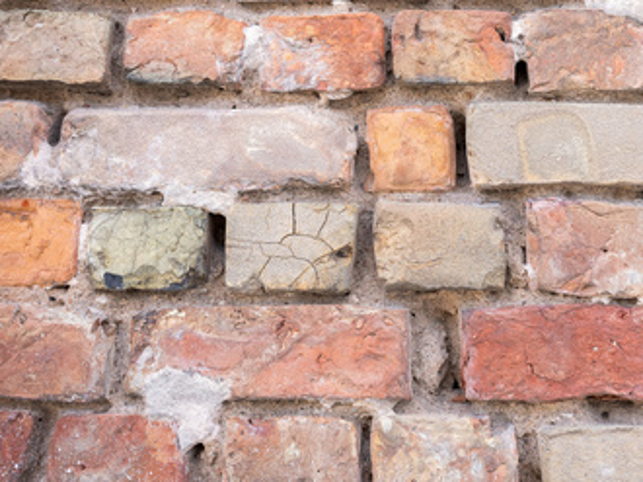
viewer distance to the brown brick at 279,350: 90.3 centimeters
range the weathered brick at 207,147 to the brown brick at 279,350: 19.3 centimeters
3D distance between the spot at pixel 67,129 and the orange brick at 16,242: 11.1 centimeters
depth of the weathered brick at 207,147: 93.4 centimeters
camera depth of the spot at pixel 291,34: 94.9 centimeters
